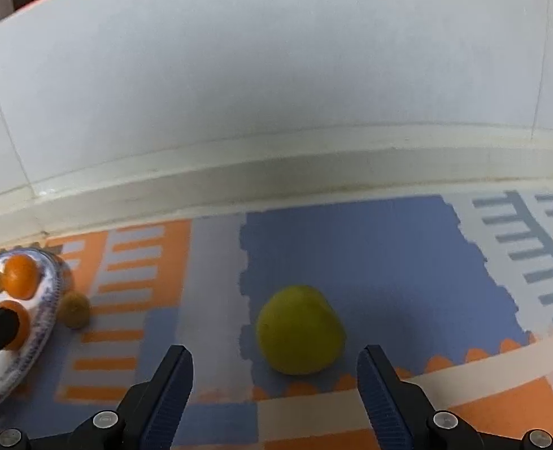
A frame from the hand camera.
Input: Distance of the white tiled wall seen at (269,94) from camera < 50 centimeters?
Output: yes
Input: How far would I have to move to get from point (222,325) to the yellow-green fruit seen at (301,330) in a straight line, in cm? Just the number.
Output: 7.3
Input: Give me the range from the camera to the yellow-green fruit seen at (301,330). [cm] Just the number.
Output: 16.9
Input: Could you work out the distance between point (489,100) and the white tiled wall seen at (269,94), in cm? Just the number.
Output: 23.4
Input: Does point (150,210) fall at a range of less than 10 centimeters from the camera?
Output: no
Input: How far is point (338,203) located from point (150,210), in cm? Just the number.
Output: 18.7
Input: What's the range from the camera to point (334,45), in cm? Just the number.
Output: 27.6
Input: Which one's nearer, point (489,100) or point (438,316)?
Output: point (438,316)
